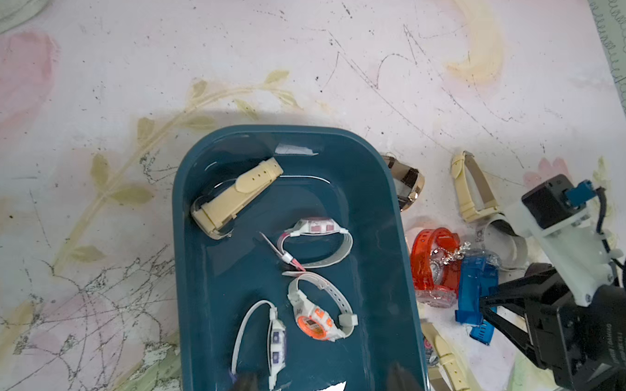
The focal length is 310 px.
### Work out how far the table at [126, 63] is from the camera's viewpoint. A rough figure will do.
It's roughly 27 cm from the lens.

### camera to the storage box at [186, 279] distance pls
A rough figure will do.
About 18 cm.

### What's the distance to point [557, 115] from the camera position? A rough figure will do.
Roughly 46 cm from the viewpoint.

